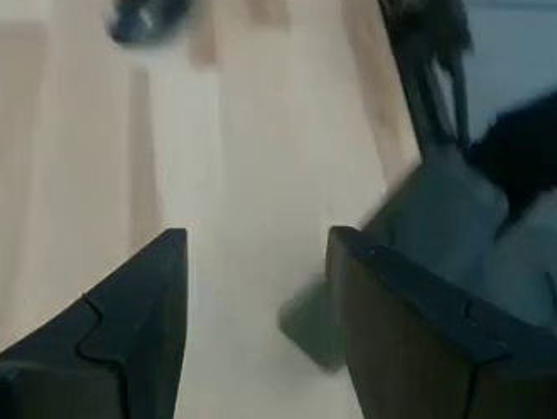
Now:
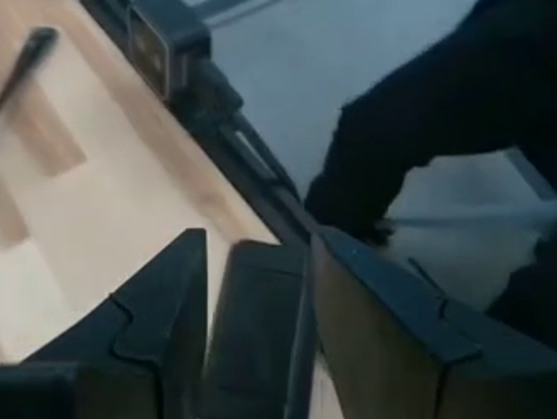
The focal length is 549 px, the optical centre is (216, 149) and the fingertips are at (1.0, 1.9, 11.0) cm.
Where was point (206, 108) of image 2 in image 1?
[429, 33]
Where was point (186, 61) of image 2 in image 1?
out of view
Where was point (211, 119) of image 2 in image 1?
[428, 45]
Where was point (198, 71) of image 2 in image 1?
out of view
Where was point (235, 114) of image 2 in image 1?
[455, 52]
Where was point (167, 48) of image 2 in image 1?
out of view
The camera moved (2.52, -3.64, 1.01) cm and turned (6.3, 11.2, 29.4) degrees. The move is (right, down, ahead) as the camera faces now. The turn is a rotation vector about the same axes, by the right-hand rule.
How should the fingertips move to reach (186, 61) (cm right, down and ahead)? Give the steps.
Match in image 1: out of view, so can't triangulate
Depth by eye ~ 28.1 cm
Right of the camera = (x - centre x) * depth / focal length = (186 - 216) * 28.1 / 549 = -1.5 cm
Down from the camera = (y - centre y) * depth / focal length = (61 - 149) * 28.1 / 549 = -4.5 cm
Offset = (right, down, depth) - fingertips = (-1.5, -4.5, 28.1) - (1.0, 1.9, 11.0) = (-2.5, -6.4, 17.1) cm
Is that point where the fingertips would close? no
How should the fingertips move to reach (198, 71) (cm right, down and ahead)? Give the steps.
Match in image 1: out of view, so can't triangulate
Depth by eye ~ 28.0 cm
Right of the camera = (x - centre x) * depth / focal length = (198 - 216) * 28.0 / 549 = -0.9 cm
Down from the camera = (y - centre y) * depth / focal length = (71 - 149) * 28.0 / 549 = -4.0 cm
Offset = (right, down, depth) - fingertips = (-0.9, -4.0, 28.0) - (1.0, 1.9, 11.0) = (-1.9, -5.9, 17.0) cm
Is that point where the fingertips would close? no
